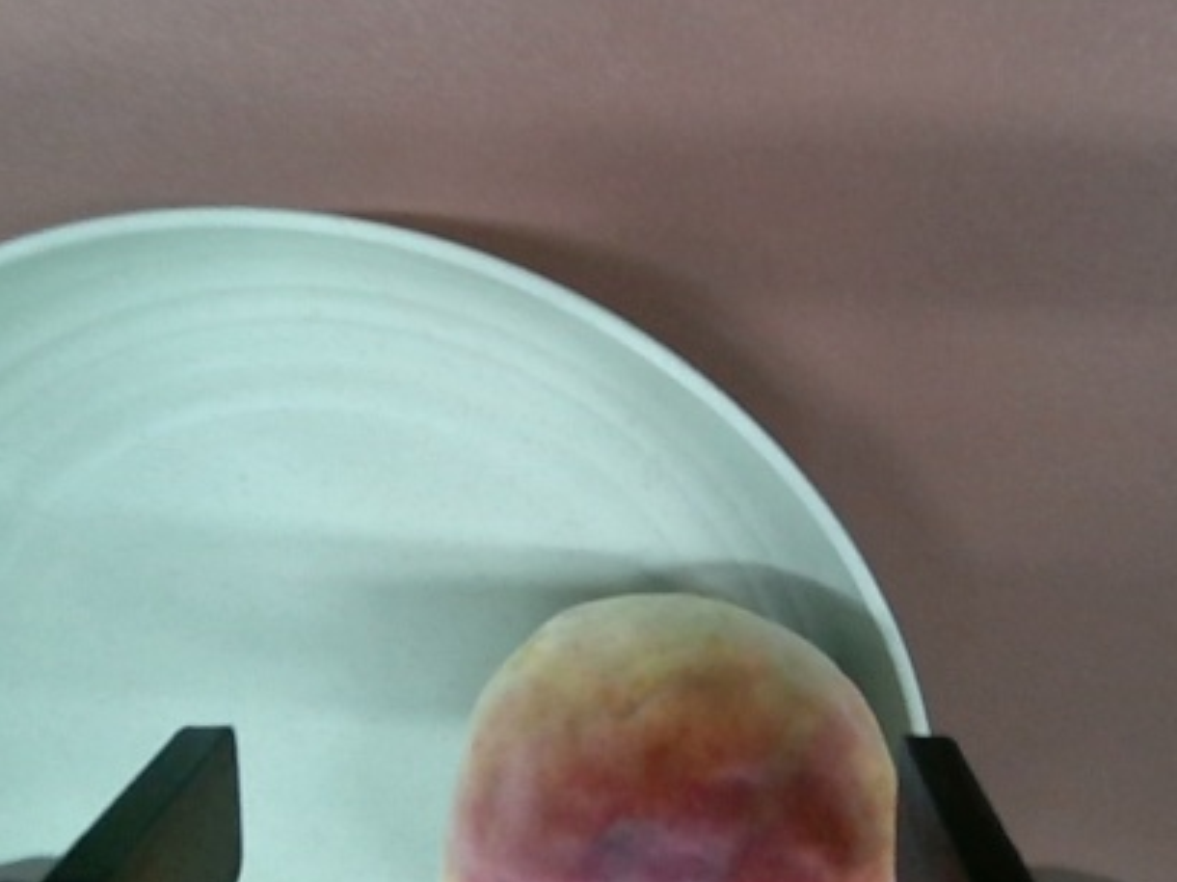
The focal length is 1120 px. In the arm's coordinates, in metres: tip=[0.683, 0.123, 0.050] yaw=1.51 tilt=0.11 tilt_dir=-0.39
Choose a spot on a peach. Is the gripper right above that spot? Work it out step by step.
Peach: at (675, 837)
Where the gripper would land: (578, 756)
Gap right in the picture ≈ 0.015 m
Gap up in the picture ≈ -0.002 m
Picture right, in the arm's axes = (cos(yaw), sin(yaw)) = (cos(1.51), sin(1.51)) = (0.061, 0.998)
Picture up, in the arm's axes = (-sin(yaw), cos(yaw)) = (-0.998, 0.061)
Move = gap right * picture right + gap up * picture up = 0.015 * (0.061, 0.998) + (-0.002) * (-0.998, 0.061) = (0.003, 0.015) m
New position = tip + move = (0.683, 0.123) + (0.003, 0.015) = (0.686, 0.138) m
Length of the move = sqrt(0.003^2 + 0.015^2) = 0.015 m
Lined up (within 0.02 m)? 0.015 < 0.02, so yes
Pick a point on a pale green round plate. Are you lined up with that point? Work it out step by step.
Pale green round plate: at (255, 472)
Where the gripper would land: (578, 756)
Gap right in the picture ≈ -0.062 m
Gap up in the picture ≈ 0.027 m
Picture right, in the arm's axes = (cos(yaw), sin(yaw)) = (cos(1.51), sin(1.51)) = (0.061, 0.998)
Picture up, in the arm's axes = (-sin(yaw), cos(yaw)) = (-0.998, 0.061)
Move = gap right * picture right + gap up * picture up = -0.062 * (0.061, 0.998) + 0.027 * (-0.998, 0.061) = (-0.031, -0.060) m
New position = tip + move = (0.683, 0.123) + (-0.031, -0.060) = (0.652, 0.063) m
Length of the move = sqrt((-0.031)^2 + (-0.060)^2) = 0.068 m
Lined up (within 0.02 m)? 0.068 >= 0.02, so no
